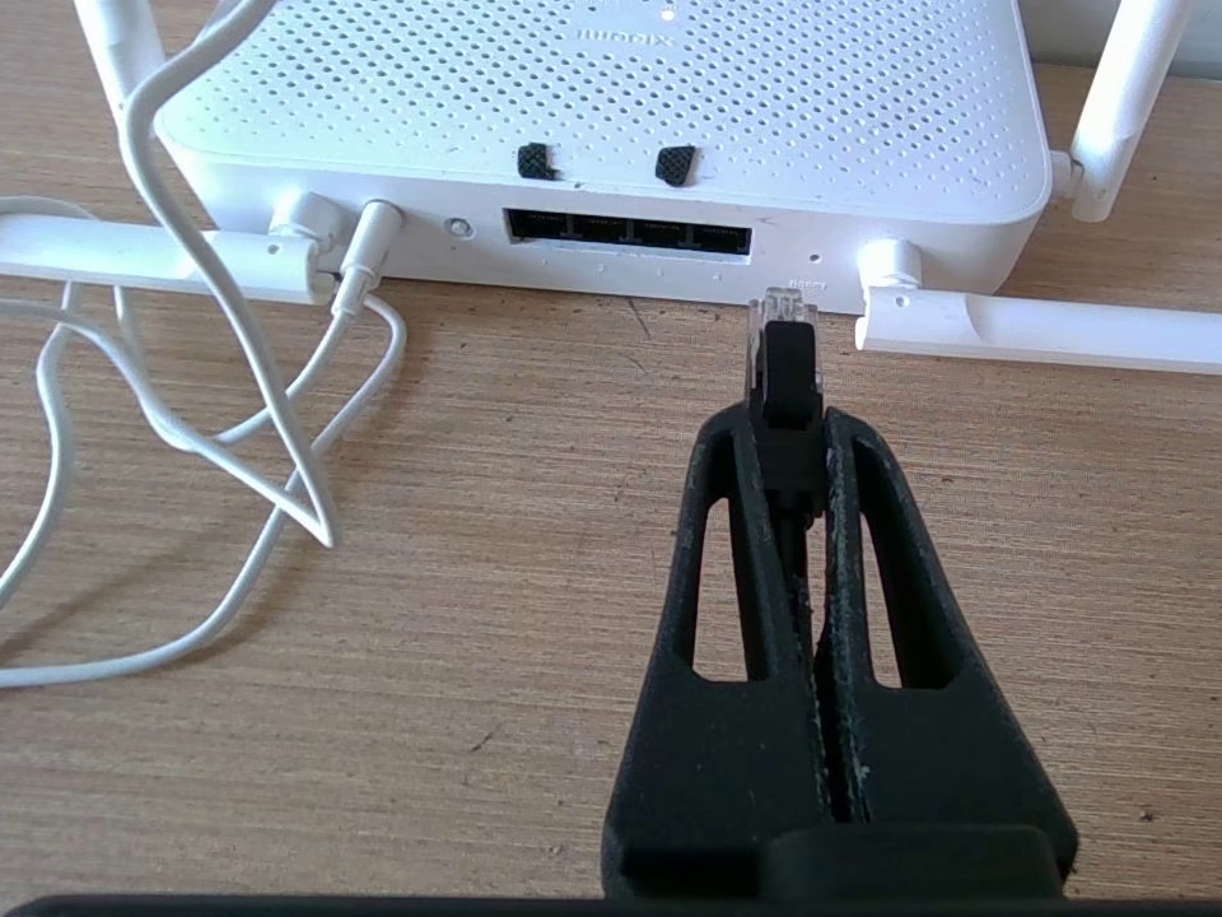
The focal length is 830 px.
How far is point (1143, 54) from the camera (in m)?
0.17
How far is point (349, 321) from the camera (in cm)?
16.7
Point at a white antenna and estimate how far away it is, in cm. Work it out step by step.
Position in the image: (1125, 110)
Endpoints: (1089, 91), (1148, 115)
Size in the image = sqrt((1148 - 1089)^2 + (115 - 91)^2) = 64 px
Physical size ≈ 1.4 cm
Depth = focal length * physical size / size in the image = 830 * 1.4 / 64 = 18.2 cm
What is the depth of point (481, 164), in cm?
17.2
